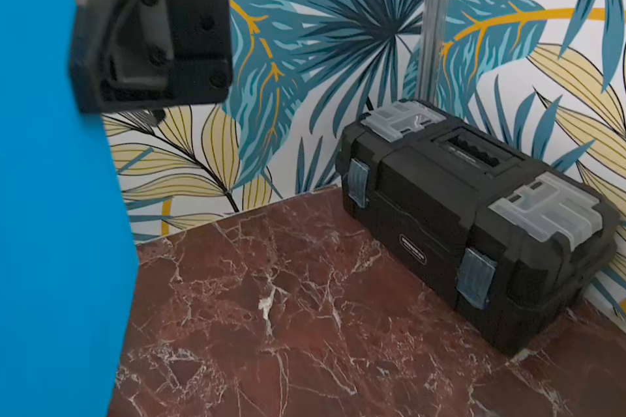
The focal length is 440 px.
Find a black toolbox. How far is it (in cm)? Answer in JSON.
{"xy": [493, 226], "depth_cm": 55.7}
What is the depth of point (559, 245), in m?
0.53
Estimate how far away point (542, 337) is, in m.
0.64
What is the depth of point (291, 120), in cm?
88.6
